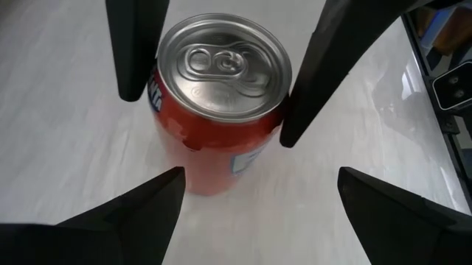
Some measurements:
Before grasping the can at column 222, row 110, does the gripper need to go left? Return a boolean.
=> True
